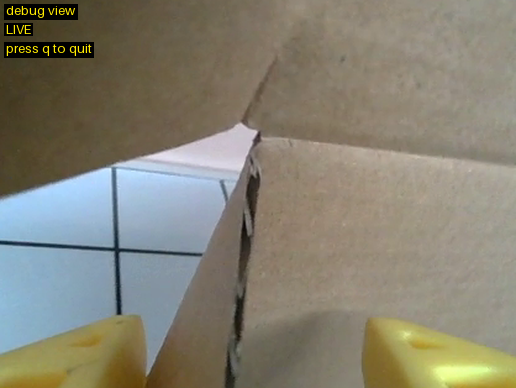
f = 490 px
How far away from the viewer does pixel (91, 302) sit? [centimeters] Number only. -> 31.1
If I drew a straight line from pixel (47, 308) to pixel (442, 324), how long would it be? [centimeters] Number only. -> 24.6
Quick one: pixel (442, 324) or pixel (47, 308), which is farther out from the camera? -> pixel (47, 308)
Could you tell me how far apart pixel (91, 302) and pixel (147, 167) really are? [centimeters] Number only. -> 15.8
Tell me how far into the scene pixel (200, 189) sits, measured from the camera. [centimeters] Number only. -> 43.9
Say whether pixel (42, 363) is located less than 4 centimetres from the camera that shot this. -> No.
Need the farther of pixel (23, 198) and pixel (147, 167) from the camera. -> pixel (147, 167)
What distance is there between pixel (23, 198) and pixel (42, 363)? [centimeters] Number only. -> 31.8
